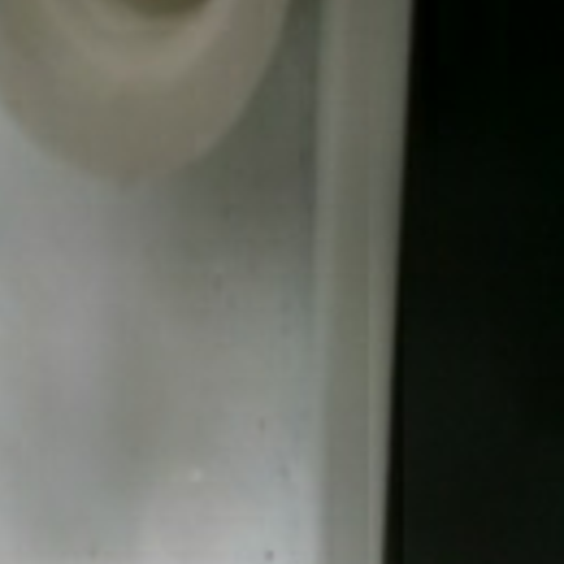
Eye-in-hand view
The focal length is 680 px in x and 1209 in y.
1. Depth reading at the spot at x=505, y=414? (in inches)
About 3.9 inches
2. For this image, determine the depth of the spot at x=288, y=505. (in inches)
About 4.0 inches
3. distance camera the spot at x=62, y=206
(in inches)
About 3.7 inches
